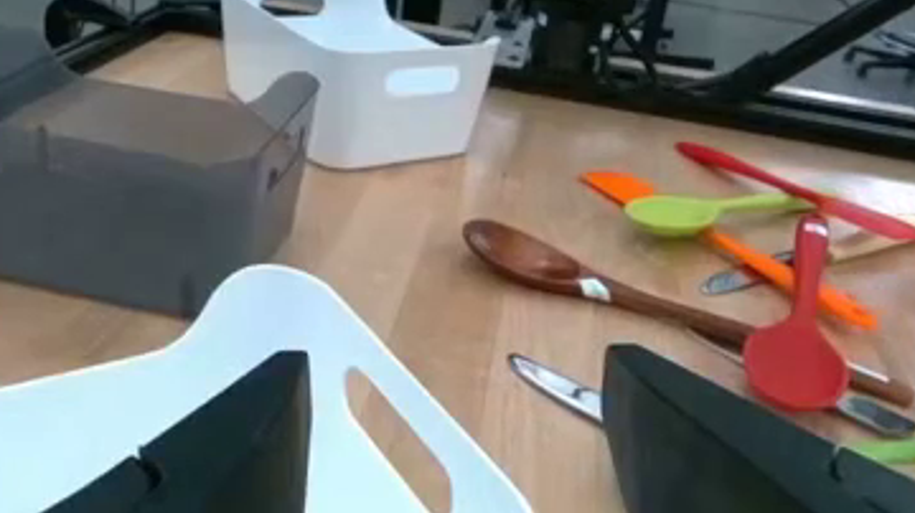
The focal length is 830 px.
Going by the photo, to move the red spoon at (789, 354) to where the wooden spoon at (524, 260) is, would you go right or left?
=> left
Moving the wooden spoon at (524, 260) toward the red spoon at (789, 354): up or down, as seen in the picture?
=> down
